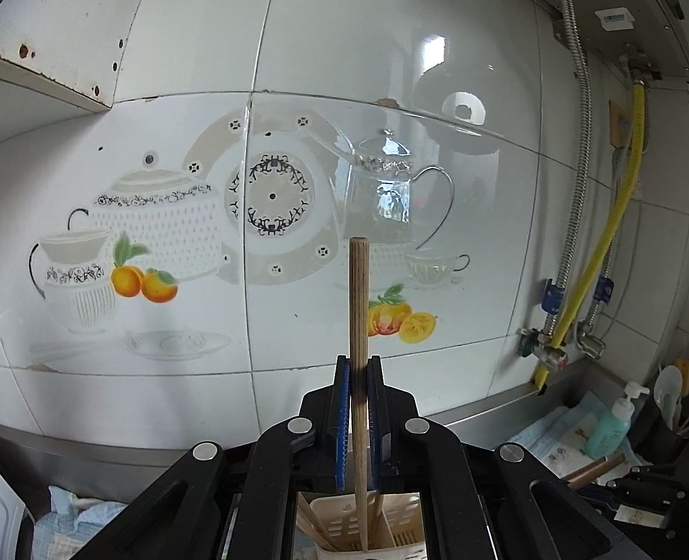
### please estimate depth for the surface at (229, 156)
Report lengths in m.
0.217 m

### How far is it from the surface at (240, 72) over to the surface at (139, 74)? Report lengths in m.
0.090 m

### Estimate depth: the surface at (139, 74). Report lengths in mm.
166 mm

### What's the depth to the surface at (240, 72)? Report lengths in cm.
19.5 cm

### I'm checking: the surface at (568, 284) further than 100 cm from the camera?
Nope

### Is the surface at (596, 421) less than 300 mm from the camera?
Nope

